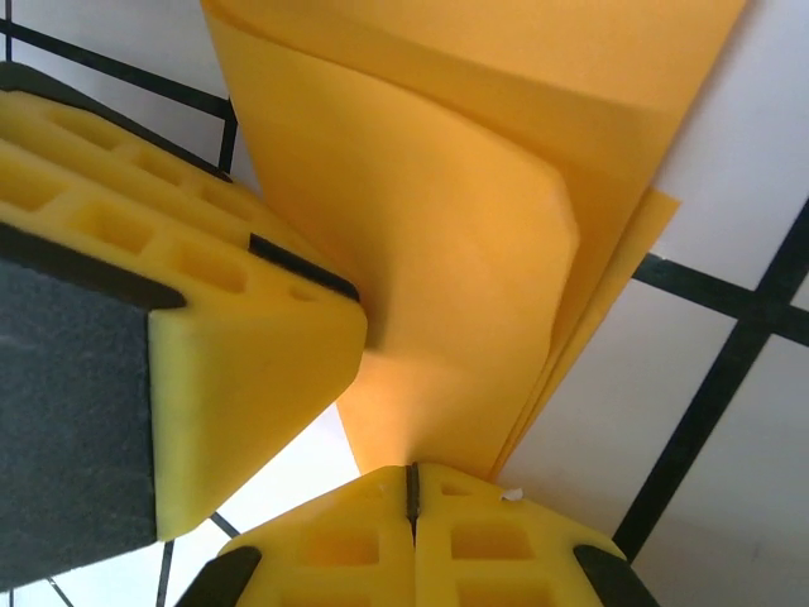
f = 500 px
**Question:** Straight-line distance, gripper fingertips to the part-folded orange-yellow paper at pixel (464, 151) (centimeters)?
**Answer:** 6 cm

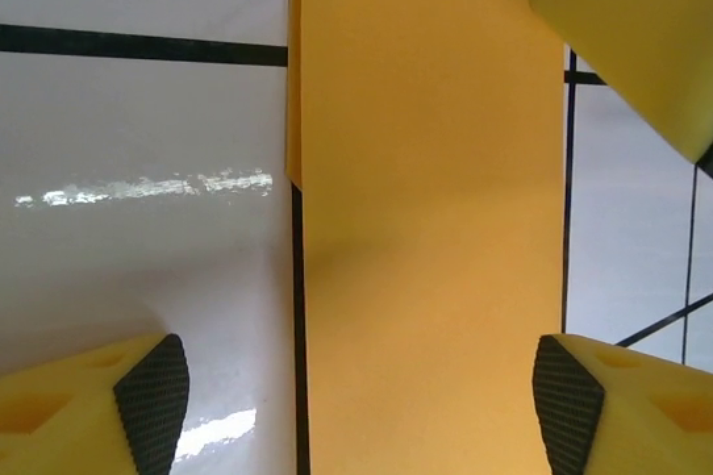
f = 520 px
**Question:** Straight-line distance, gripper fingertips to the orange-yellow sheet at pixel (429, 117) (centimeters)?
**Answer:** 6 cm

